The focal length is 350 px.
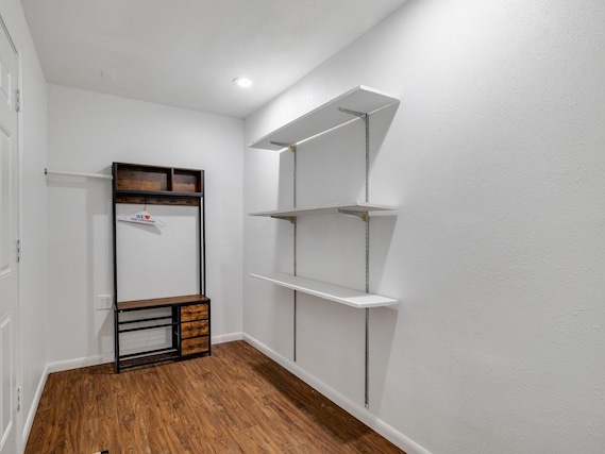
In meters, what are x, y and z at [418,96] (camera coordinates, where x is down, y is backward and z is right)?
(-0.72, -1.98, 0.64)

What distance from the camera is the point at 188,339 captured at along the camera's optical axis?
337 centimetres

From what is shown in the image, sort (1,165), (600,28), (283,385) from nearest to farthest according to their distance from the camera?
1. (600,28)
2. (1,165)
3. (283,385)

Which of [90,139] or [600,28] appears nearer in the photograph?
[600,28]

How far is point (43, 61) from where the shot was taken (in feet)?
8.67

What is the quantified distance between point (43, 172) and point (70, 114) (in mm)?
693

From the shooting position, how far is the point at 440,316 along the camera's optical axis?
1.84m

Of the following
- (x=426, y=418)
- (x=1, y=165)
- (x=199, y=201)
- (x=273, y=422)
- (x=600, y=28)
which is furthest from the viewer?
(x=199, y=201)

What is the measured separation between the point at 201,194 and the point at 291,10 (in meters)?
1.96

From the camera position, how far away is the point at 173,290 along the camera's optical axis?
358 cm

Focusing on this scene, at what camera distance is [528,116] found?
4.92 ft

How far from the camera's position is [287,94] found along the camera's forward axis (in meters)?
3.20

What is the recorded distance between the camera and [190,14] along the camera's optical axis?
2120mm

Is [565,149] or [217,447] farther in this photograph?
[217,447]

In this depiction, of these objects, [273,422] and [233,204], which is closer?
[273,422]

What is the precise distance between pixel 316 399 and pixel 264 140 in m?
2.04

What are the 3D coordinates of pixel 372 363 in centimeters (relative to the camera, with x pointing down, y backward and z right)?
(86, -225, 44)

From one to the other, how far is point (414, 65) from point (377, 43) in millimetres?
373

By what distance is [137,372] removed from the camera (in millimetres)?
3061

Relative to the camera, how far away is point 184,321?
3346mm

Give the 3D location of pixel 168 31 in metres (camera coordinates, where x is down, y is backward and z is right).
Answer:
(-1.29, -2.29, -0.88)

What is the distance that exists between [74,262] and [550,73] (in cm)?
360

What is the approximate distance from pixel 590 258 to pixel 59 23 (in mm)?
3075
